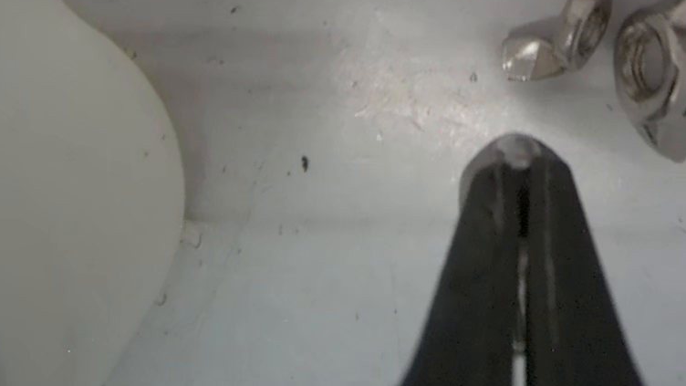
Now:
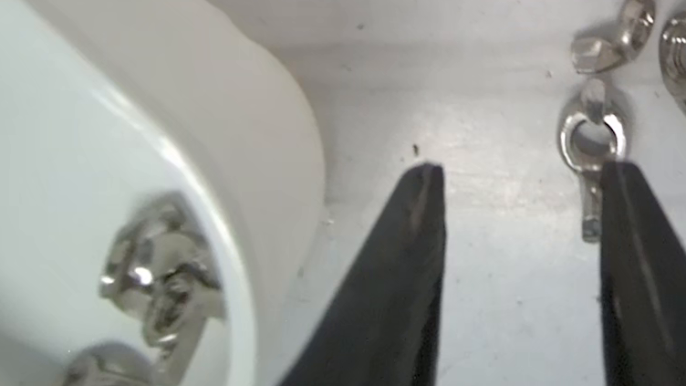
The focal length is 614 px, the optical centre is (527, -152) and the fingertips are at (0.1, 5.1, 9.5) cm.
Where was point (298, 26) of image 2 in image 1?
[154, 7]
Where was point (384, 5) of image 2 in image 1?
out of view
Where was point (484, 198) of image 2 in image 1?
[391, 225]
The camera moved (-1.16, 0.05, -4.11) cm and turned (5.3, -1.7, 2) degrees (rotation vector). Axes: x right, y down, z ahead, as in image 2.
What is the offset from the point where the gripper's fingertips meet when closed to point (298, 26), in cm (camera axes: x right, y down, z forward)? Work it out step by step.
Match in image 1: (154, 7)
Lens distortion: small
With the camera's turn undone = (154, 7) rotated by (-5.3, 1.7, -2) degrees = (175, 79)
Parallax in x = 175 - 298 = -123 px
Pixels from centre = 175 - 527 = -352 px
Depth = (focal length * move right - pixels from centre * move ahead) / parallax = (614 * (-1.16) - (-352) * (-4.11)) / (-123) = (-712.24 - 1446.72) / (-123) = -2158.96 / (-123) = 17.6 cm
Right of the camera: about -6.6 cm
Down from the camera: about 4.8 cm
Offset = (right, down, depth) - fingertips = (-6.6, 4.8, 17.6) - (0.1, 5.1, 9.5) = (-6.7, -0.3, 8.1) cm
Would the fingertips close on that exact spot? no
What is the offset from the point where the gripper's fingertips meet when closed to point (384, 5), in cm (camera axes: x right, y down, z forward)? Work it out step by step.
Match in image 1: out of view, so can't triangulate
Estimated depth: about 17.3 cm
Right of the camera: about -4.0 cm
Down from the camera: about 4.1 cm
Offset = (right, down, depth) - fingertips = (-4.0, 4.1, 17.3) - (0.1, 5.1, 9.5) = (-4.1, -1.0, 7.8) cm
Would the fingertips close on that exact spot? no
